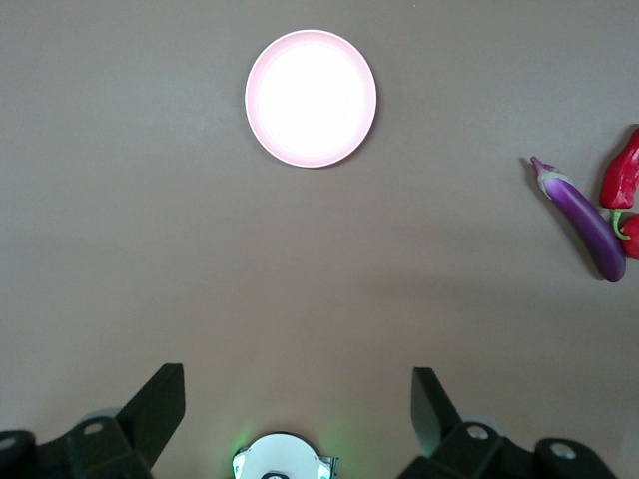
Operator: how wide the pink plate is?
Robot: ~20 centimeters.
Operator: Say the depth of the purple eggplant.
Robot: ~59 centimeters.
